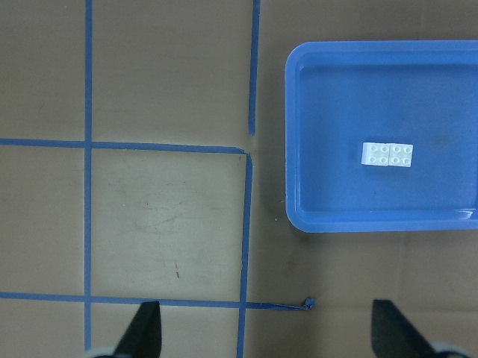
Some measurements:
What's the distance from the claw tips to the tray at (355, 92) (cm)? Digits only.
42.5
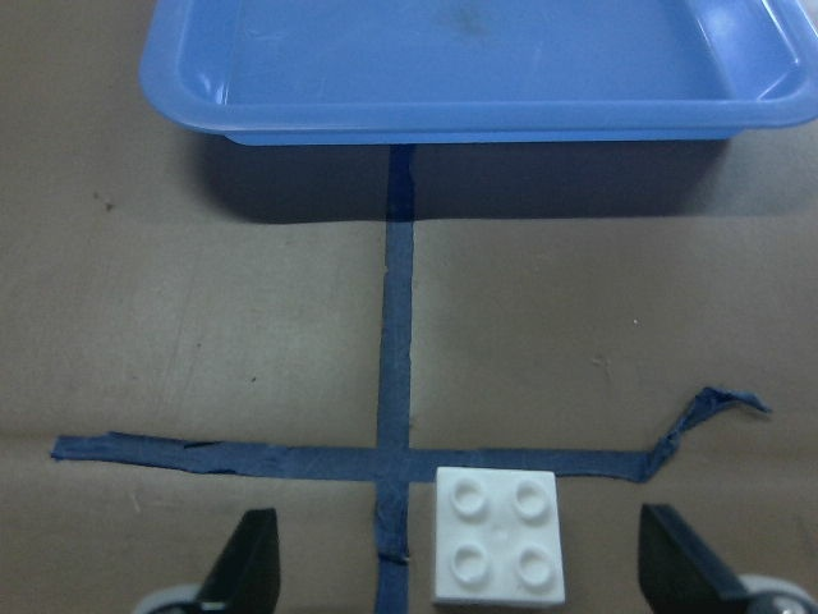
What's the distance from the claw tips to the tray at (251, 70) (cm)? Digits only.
20.8
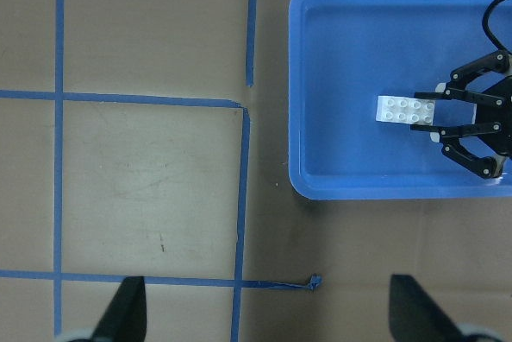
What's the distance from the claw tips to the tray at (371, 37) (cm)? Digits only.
42.2
